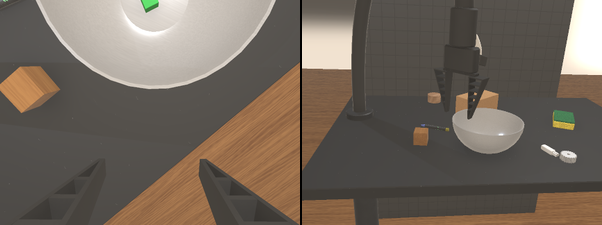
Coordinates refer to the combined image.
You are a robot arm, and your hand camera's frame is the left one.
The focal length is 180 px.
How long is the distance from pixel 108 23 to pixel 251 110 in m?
1.185

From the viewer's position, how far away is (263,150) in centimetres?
123.7

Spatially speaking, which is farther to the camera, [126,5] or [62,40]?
[126,5]

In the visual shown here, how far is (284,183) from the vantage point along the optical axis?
4.263 feet

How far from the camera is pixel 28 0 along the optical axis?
0.715 feet

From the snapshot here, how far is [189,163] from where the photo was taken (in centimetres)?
126.7

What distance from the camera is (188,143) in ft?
0.861

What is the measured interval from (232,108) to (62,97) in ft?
0.753

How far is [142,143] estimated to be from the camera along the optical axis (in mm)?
263

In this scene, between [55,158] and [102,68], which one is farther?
[55,158]

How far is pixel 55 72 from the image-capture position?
0.239 metres

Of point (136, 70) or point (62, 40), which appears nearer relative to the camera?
point (62, 40)

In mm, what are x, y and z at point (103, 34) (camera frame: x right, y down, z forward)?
(-51, -87, 204)

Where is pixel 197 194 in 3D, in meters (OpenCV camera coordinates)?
(0.345, 0.596, 1.331)

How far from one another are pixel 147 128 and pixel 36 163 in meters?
0.175

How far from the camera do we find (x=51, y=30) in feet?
0.742

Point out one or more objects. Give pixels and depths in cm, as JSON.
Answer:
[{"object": "cube", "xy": [149, 4], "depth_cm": 20.0}, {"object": "block", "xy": [28, 87], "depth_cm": 20.7}]

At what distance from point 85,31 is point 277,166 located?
4.926 ft
